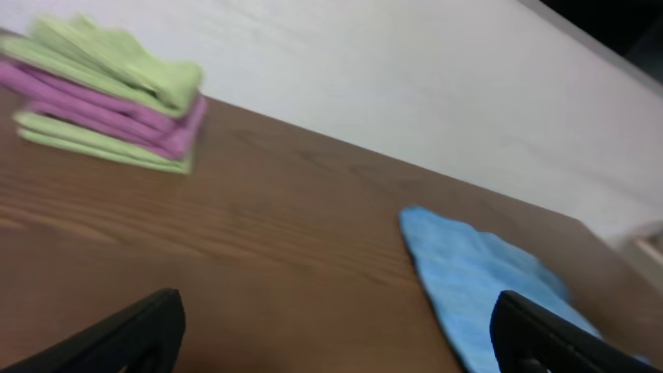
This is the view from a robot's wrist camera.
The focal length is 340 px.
Comparing the spot at <52, 45> with the spot at <542, 28>, the object at greater depth is the spot at <542, 28>.
The distance between the lens and the spot at <488, 109> is 73.0 centimetres.
The scene depth at the spot at <483, 17> is 62.0 centimetres.
The range from the camera to the spot at <402, 237> is 47.7 centimetres.
The actual distance between the spot at <118, 62> and the spot at <488, 109> is close to 68.2 centimetres.
Measured point to point, the spot at <52, 45> and the spot at <483, 17> are 64.8 centimetres apart.
